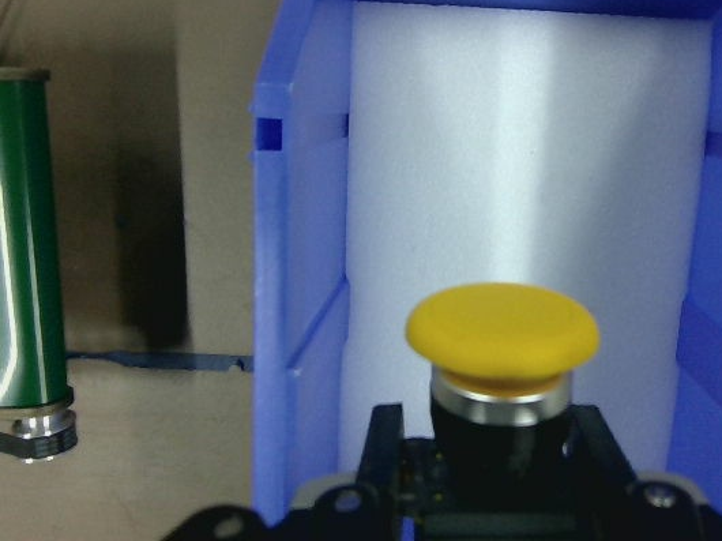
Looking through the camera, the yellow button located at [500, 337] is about 13.5 centimeters away.
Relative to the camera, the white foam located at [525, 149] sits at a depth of 30.9 centimeters.
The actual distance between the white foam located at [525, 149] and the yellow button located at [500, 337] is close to 18.6 centimeters.
